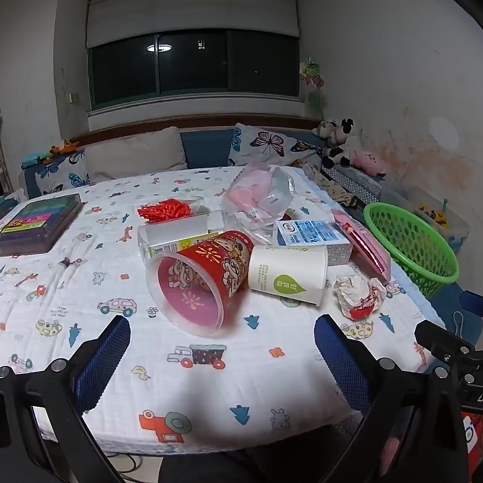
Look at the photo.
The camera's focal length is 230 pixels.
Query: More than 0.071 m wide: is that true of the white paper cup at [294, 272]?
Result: No
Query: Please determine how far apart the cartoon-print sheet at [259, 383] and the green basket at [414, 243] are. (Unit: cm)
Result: 55.7 cm
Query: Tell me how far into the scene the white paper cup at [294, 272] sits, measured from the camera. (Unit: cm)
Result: 22.5 cm
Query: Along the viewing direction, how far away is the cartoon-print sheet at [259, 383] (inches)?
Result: 7.1 in
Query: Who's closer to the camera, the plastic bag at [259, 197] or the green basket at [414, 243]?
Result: The plastic bag
